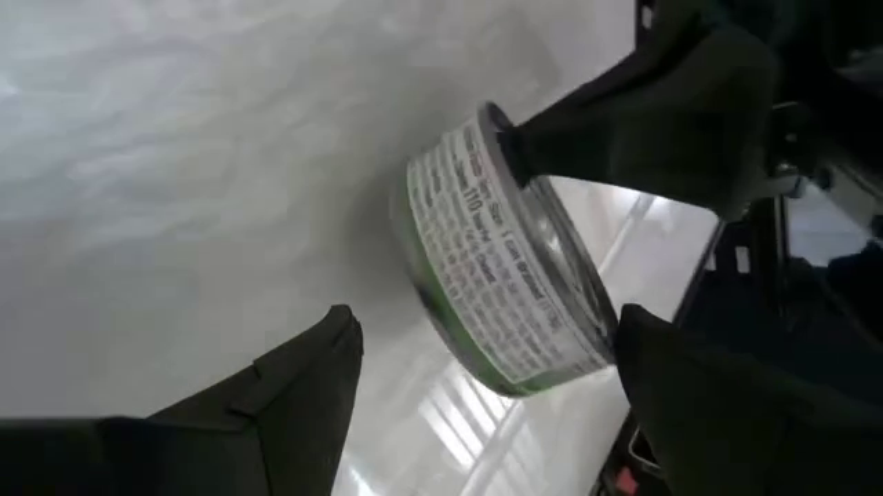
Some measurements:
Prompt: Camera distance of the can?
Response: 11 centimetres

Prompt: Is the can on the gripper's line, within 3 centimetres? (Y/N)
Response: Y

